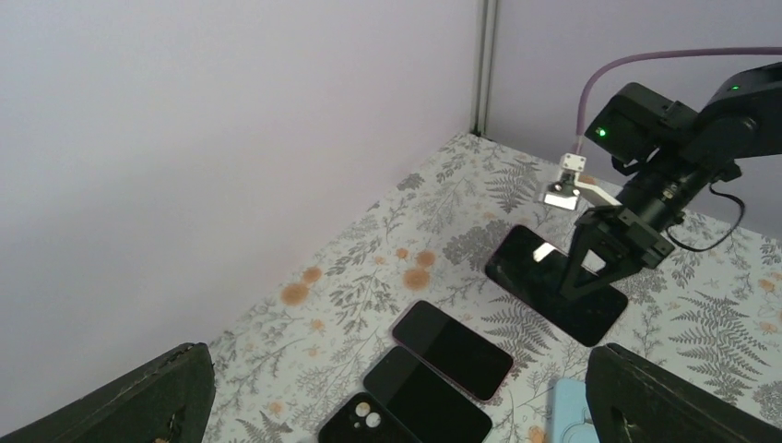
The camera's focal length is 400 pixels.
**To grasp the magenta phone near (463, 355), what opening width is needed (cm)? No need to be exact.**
7

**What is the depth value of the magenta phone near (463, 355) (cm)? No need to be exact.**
49

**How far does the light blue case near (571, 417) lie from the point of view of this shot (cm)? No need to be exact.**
43

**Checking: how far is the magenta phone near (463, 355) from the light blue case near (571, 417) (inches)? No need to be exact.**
5

